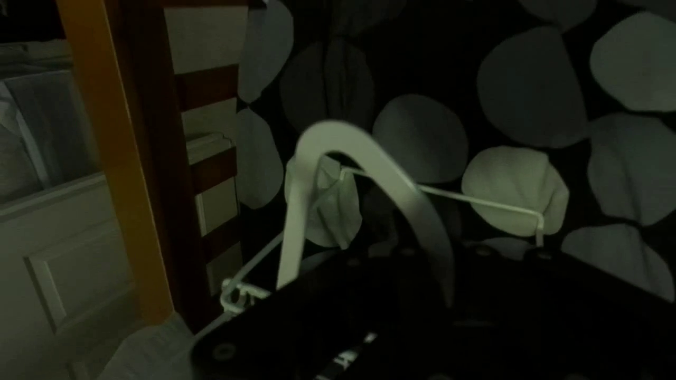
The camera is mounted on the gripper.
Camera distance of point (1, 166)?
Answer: 111.9 centimeters
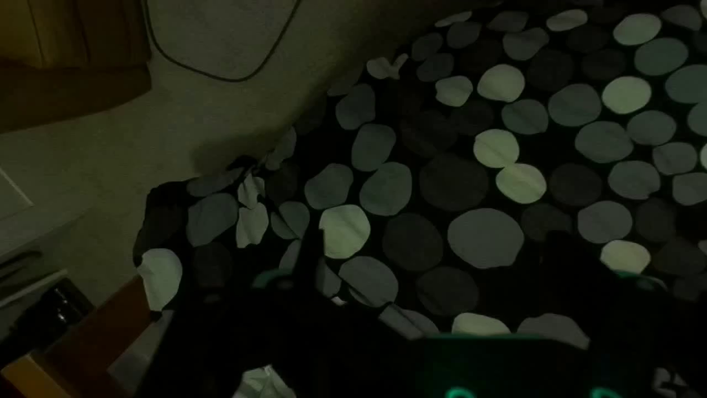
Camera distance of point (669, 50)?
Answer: 48.9 centimeters
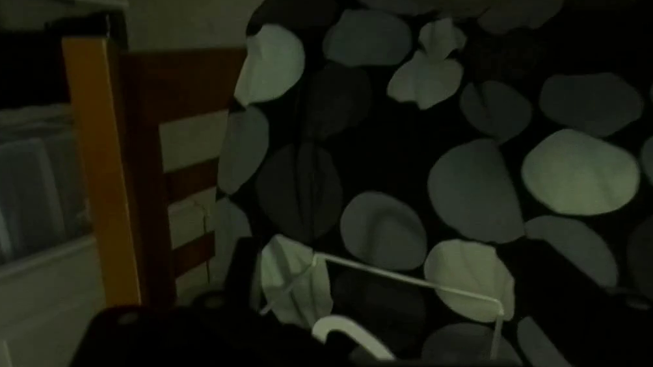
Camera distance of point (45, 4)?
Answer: 171.3 centimeters
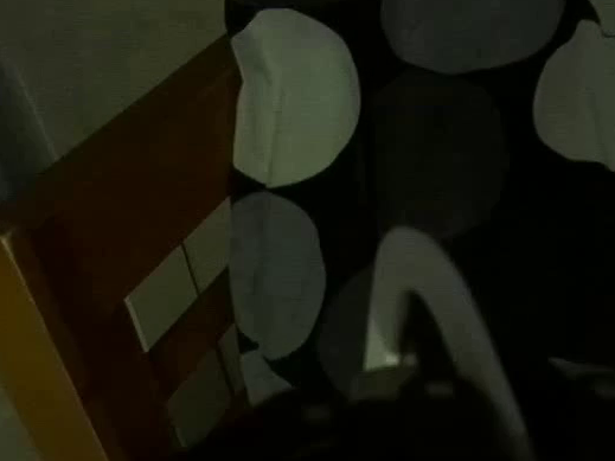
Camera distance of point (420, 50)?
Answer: 52.9 centimeters
